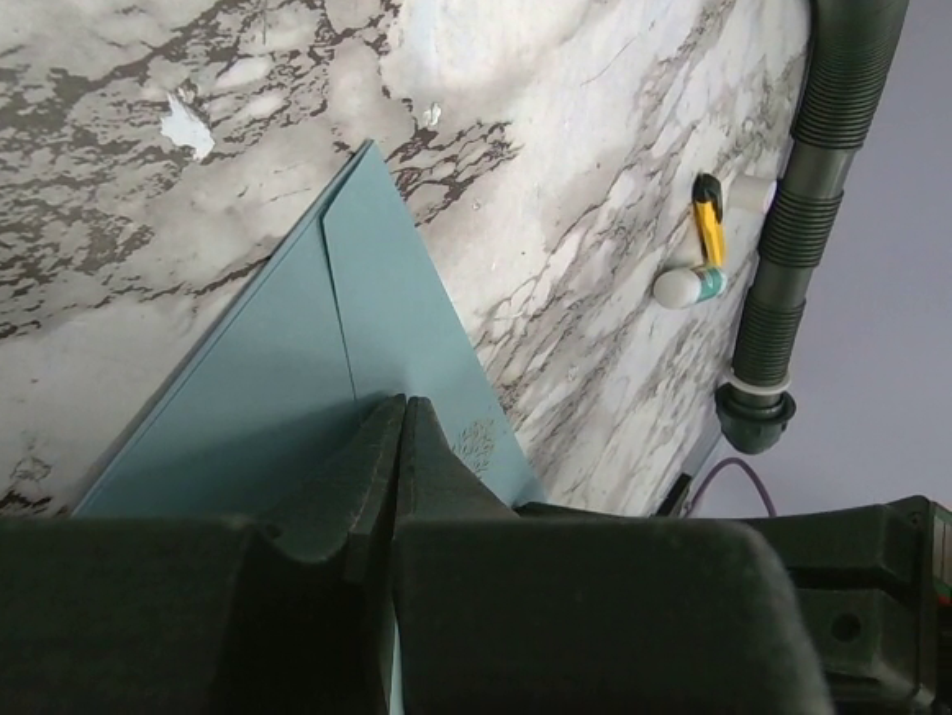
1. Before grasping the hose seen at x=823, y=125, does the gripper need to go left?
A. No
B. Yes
A. No
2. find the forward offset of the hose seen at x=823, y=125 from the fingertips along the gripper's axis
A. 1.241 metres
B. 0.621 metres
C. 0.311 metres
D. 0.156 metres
C. 0.311 metres
